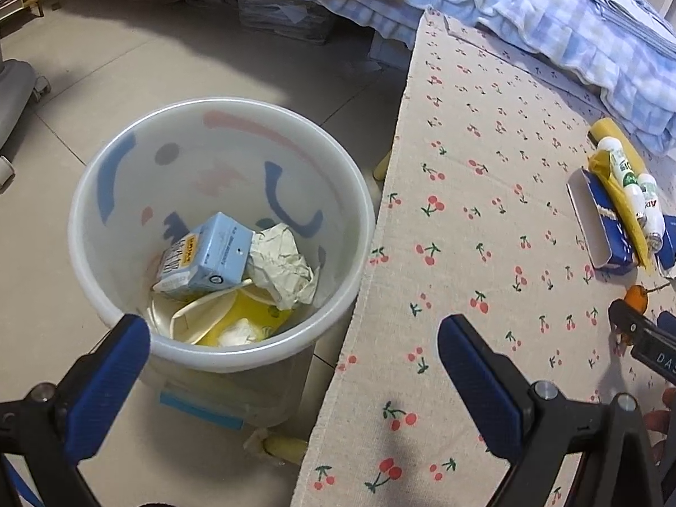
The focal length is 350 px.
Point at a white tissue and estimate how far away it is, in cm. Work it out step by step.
Pixel: (277, 266)
Edge pixels: (256, 234), (300, 303)
Size in the image = sqrt((300 - 256)^2 + (303 - 234)^2) = 82 px
Actual size: about 6.8 cm
Distance from the camera = focal length * actual size / size in the image = 350 * 6.8 / 82 = 29.0 cm
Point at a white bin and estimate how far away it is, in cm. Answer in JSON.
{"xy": [255, 163], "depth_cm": 28.5}
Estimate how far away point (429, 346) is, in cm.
15.6
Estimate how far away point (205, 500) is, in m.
0.32
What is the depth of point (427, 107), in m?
0.26
